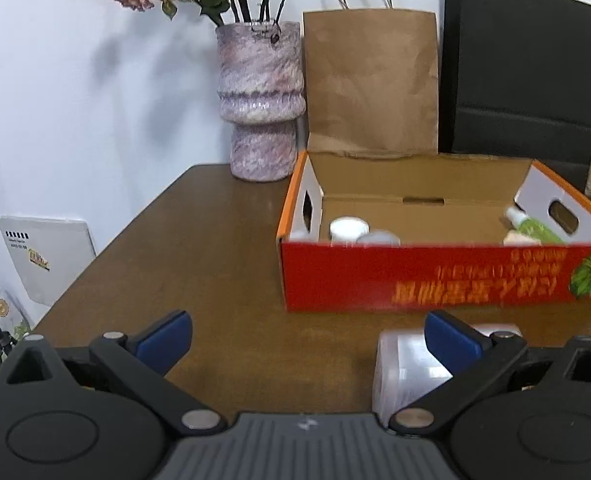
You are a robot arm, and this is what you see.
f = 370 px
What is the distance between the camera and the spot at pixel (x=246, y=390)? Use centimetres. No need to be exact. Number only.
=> 24
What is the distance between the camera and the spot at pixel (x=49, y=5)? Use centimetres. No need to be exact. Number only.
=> 54
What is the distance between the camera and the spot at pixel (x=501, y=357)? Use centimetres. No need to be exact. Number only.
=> 8
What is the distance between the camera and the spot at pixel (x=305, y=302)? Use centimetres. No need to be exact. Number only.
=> 30
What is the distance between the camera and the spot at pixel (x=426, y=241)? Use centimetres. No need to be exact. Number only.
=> 40
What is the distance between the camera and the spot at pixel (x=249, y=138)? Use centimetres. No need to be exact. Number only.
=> 53
